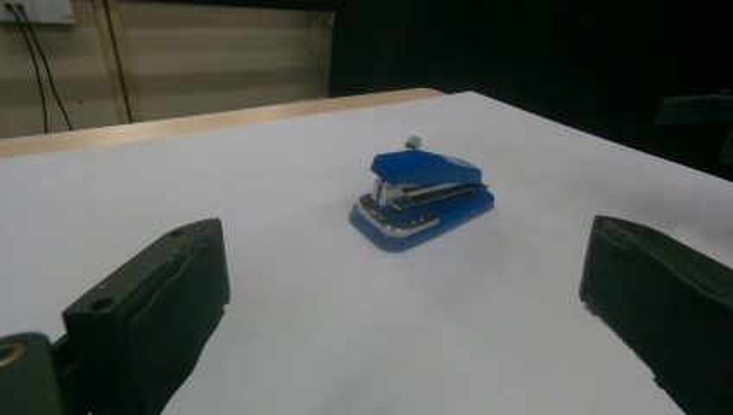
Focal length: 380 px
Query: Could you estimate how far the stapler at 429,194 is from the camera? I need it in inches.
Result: 11.7 inches
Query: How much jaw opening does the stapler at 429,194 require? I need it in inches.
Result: 2.8 inches
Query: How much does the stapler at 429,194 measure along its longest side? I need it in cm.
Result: 11.1 centimeters
